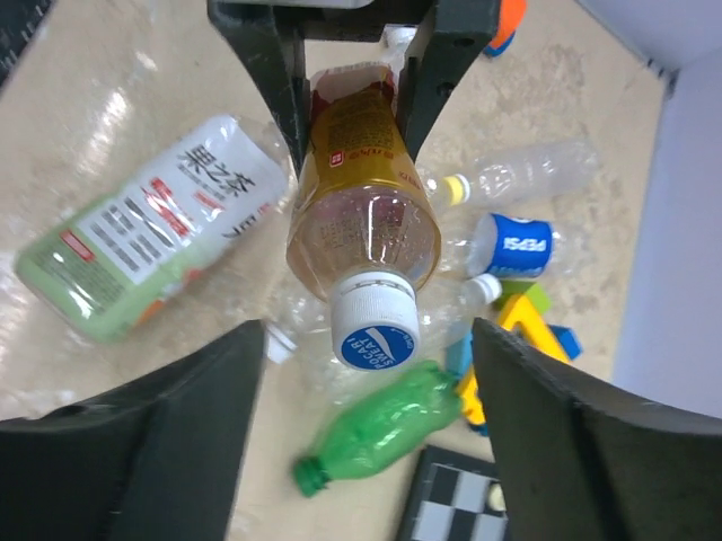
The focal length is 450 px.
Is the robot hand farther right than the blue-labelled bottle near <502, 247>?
nope

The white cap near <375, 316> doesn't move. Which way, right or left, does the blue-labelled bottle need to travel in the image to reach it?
left

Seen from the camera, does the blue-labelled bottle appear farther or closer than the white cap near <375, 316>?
farther

